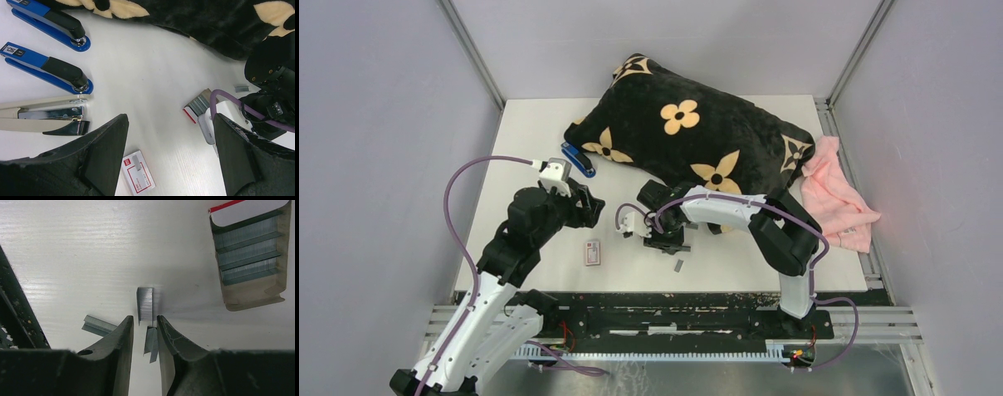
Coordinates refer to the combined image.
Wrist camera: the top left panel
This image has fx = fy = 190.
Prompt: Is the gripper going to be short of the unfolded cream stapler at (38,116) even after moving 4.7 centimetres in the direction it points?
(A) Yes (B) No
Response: A

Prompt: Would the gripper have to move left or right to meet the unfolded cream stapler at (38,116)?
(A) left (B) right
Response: A

